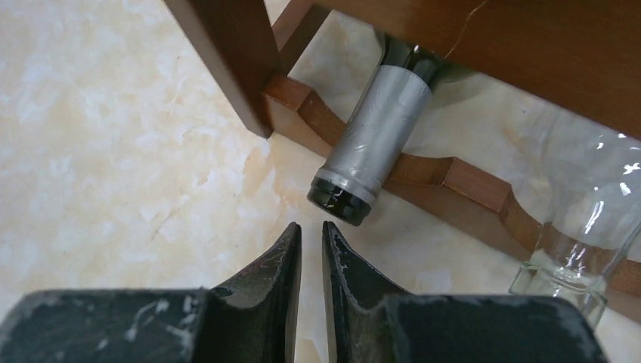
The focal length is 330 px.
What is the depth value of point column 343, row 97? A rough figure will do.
194 mm
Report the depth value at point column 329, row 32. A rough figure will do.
207 mm
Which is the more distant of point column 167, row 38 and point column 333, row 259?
point column 167, row 38
